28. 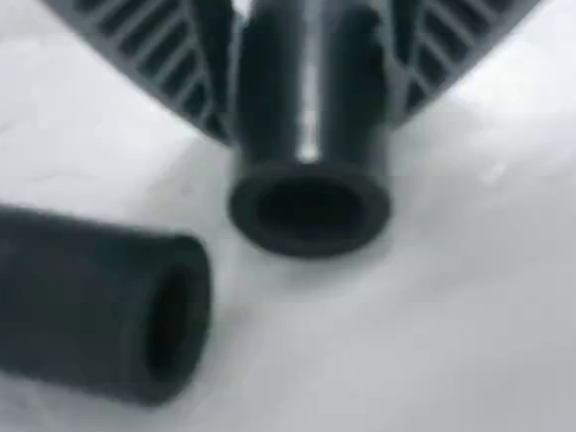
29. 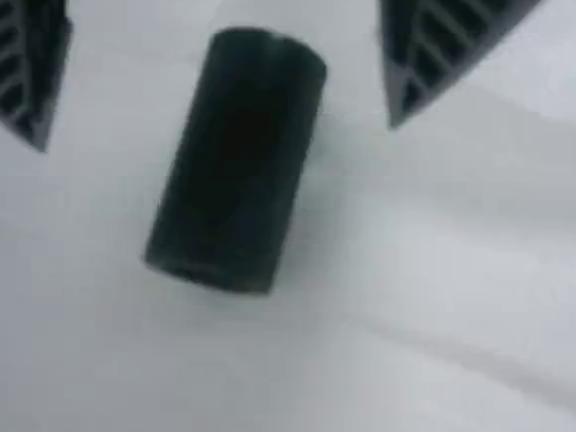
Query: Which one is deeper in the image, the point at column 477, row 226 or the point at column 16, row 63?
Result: the point at column 477, row 226
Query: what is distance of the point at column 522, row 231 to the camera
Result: roughly 14.6 cm
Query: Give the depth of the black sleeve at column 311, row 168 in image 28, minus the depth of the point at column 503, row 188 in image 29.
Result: -7.3 cm
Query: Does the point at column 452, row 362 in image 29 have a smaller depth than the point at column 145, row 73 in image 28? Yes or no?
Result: no
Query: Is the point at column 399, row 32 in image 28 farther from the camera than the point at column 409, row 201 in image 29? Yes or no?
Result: no
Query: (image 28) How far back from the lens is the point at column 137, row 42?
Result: roughly 6.4 cm
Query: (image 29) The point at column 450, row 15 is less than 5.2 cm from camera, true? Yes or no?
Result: no
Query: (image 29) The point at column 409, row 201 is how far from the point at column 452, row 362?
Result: roughly 5.9 cm
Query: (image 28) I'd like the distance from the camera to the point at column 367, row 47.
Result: roughly 7.7 cm
